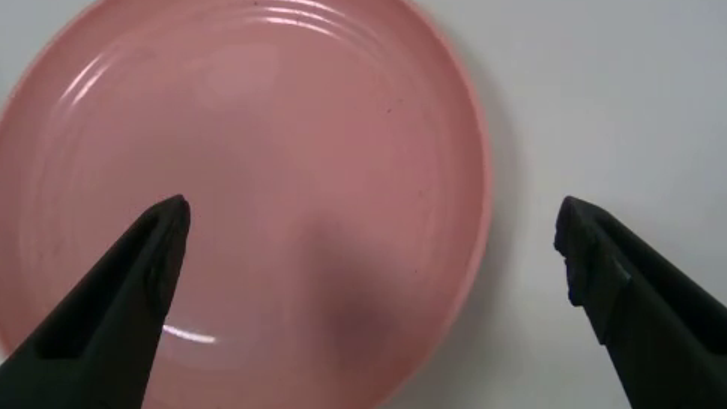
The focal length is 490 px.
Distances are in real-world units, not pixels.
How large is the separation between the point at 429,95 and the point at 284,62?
56 millimetres

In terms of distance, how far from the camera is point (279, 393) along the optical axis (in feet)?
0.490

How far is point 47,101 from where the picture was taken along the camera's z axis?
0.606ft

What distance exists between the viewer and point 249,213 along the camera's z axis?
0.168 metres

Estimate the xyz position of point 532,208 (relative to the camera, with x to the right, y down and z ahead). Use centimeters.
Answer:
(5.3, 0.2, 15.7)

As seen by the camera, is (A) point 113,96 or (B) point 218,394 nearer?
(B) point 218,394

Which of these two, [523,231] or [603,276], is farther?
[523,231]

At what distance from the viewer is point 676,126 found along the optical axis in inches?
6.28

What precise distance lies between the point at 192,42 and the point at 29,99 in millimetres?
64

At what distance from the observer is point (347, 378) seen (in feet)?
0.478

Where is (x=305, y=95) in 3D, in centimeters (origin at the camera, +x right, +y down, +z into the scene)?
(-2.1, -3.9, 17.8)

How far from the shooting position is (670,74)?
0.541ft

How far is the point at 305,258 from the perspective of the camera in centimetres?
16.2

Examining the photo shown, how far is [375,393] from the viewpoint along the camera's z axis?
13.6 cm

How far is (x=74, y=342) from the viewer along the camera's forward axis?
0.265 ft

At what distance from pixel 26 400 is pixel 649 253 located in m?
0.111

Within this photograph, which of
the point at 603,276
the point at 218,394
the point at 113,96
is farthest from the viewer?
the point at 113,96

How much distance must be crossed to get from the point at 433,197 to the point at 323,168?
3.9 centimetres

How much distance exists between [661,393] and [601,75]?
11.5 cm

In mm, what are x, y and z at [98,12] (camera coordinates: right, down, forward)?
(-100, -72, 181)

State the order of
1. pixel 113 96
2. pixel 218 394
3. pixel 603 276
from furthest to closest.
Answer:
1. pixel 113 96
2. pixel 218 394
3. pixel 603 276

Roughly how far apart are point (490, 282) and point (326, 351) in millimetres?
55

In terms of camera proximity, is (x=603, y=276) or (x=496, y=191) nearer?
(x=603, y=276)
